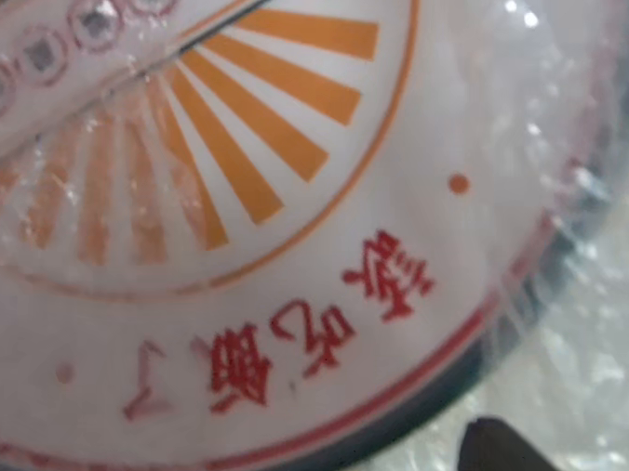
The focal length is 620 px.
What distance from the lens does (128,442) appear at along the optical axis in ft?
0.435

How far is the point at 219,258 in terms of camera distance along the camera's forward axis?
12.6 cm

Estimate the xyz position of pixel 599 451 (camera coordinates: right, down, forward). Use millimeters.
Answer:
(50, 35, 141)

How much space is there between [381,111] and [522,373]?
0.053 metres

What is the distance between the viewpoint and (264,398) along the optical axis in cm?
13.3

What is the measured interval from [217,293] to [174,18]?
0.169 ft

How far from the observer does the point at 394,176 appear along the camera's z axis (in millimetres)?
126

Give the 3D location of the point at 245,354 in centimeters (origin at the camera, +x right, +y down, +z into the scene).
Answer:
(-1.5, 2.1, 13.1)

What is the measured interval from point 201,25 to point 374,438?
0.082 m

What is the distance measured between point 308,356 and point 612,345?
2.18 inches

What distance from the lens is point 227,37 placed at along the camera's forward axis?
11.5cm

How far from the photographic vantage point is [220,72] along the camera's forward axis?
11.7cm

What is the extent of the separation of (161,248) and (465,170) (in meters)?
0.060

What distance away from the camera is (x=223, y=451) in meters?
0.135

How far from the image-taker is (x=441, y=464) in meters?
0.139

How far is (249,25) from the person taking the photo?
4.54 inches

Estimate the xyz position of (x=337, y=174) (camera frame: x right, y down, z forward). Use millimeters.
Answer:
(3, -12, 124)

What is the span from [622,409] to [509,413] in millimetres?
20
